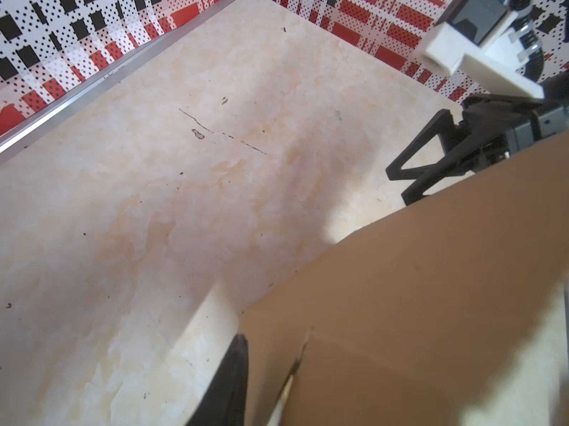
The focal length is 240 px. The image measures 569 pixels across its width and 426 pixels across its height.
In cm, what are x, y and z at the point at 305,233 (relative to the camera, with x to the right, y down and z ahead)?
(2.6, 2.5, 31.2)

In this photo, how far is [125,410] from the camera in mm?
204

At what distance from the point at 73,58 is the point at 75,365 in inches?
15.27

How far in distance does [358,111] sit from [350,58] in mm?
138

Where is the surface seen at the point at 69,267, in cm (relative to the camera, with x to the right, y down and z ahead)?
(-22.3, 5.3, 23.6)

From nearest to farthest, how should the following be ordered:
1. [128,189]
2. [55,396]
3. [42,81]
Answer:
1. [55,396]
2. [128,189]
3. [42,81]

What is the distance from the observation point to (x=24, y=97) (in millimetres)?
303

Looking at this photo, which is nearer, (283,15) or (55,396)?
(55,396)

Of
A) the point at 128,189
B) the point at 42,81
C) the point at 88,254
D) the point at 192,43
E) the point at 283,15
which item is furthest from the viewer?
the point at 283,15

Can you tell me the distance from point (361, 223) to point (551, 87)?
201 millimetres

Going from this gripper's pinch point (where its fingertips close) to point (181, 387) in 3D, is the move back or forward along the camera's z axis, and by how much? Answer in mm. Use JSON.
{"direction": "forward", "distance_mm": 126}

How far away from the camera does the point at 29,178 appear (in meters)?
0.261

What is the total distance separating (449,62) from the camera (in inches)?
7.38

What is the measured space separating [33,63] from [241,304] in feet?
1.325

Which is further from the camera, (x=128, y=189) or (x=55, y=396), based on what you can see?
(x=128, y=189)

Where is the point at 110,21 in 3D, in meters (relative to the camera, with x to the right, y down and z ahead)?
(-0.273, -0.281, 0.358)

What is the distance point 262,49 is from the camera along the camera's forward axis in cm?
44.3

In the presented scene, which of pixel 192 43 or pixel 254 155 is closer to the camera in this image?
pixel 254 155

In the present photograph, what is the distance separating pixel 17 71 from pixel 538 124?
1.768 ft

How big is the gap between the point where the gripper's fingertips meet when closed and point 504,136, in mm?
205

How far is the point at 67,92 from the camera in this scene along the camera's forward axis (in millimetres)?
338

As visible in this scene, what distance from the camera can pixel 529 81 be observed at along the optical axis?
0.185 metres

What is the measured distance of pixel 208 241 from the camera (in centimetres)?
27.9

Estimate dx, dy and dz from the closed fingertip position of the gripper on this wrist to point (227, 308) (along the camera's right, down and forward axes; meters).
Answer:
(-0.055, 0.046, 0.161)

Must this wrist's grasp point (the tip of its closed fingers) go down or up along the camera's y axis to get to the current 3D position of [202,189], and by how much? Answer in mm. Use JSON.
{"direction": "up", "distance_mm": 78}

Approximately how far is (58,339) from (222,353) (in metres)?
0.152

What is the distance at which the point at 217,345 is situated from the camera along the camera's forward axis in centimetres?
24.0
